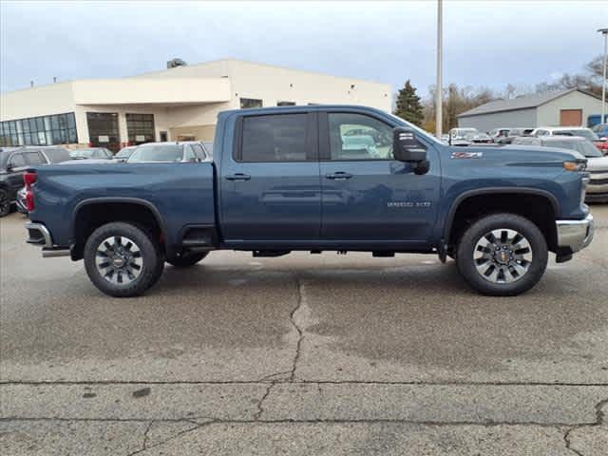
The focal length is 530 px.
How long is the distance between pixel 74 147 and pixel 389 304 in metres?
41.9

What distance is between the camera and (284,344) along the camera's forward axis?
14.9 ft

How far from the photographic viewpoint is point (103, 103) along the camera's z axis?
42.4 meters

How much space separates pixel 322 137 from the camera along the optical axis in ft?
18.3

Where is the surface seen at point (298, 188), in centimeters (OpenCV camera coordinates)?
(-5, -41, 550)

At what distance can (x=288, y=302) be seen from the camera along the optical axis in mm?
5711

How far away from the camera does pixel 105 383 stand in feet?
12.9

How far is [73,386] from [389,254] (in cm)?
340

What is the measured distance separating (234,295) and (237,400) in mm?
2497

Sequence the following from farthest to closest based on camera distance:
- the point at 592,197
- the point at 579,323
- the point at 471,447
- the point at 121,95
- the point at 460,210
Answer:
the point at 121,95
the point at 592,197
the point at 460,210
the point at 579,323
the point at 471,447

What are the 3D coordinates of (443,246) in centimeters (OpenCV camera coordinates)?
(146, 19, 553)

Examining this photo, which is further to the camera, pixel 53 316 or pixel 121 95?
pixel 121 95

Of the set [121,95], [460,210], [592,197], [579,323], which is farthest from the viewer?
[121,95]

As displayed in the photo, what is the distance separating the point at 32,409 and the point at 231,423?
1423 mm

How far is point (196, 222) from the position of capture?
5.73 meters

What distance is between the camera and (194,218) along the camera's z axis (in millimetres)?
5715

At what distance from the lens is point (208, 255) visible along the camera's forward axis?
8469 millimetres

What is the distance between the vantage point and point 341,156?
552 centimetres

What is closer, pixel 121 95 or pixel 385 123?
pixel 385 123

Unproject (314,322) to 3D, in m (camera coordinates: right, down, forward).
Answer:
(0.10, 0.91, 5.05)

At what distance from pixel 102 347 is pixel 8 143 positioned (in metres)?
53.7

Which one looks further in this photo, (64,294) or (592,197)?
(592,197)

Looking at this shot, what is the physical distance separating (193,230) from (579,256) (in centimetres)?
547
